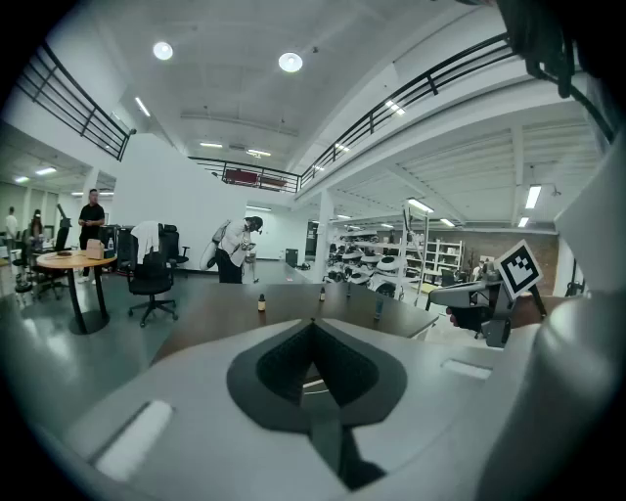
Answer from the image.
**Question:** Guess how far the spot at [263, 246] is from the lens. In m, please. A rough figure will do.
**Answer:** about 6.1 m

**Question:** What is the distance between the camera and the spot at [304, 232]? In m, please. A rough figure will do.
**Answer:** about 6.7 m

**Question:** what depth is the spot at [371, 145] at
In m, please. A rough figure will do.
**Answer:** about 1.9 m

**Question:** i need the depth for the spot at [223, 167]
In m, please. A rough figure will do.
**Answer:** about 4.6 m

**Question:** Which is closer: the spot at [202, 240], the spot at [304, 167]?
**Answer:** the spot at [202, 240]

